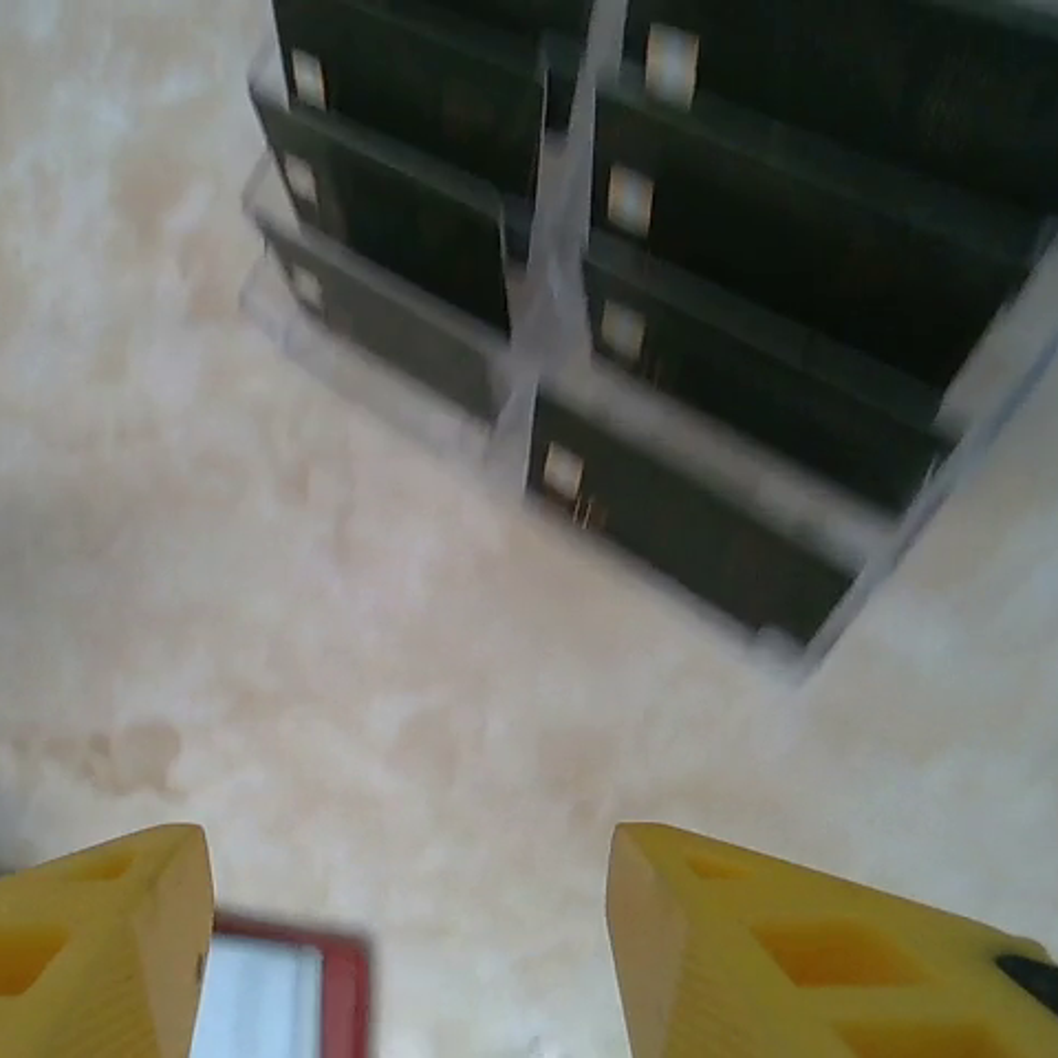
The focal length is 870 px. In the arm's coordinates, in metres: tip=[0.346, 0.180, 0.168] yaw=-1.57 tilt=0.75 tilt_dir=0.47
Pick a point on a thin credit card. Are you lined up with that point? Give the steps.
Thin credit card: pixel (411, 214)
Going straight down, the gripper lands at: (631, 774)
Error right in the picture: about -0.038 m
Error up in the picture: about 0.142 m
Picture right, in the arm's axes = (cos(yaw), sin(yaw)) = (cos(-1.57), sin(-1.57)) = (0.001, -1.000)
Picture up, in the arm's axes = (-sin(yaw), cos(yaw)) = (1.000, 0.001)
Move = error right * picture right + error up * picture up = -0.038 * (0.001, -1.000) + 0.142 * (1.000, 0.001) = (0.142, 0.038) m
New position = tip + move = (0.346, 0.180) + (0.142, 0.038) = (0.488, 0.218) m
Length of the move = sqrt(0.142^2 + 0.038^2) = 0.147 m
Lined up (within 0.02 m)? 0.147 >= 0.02, so no
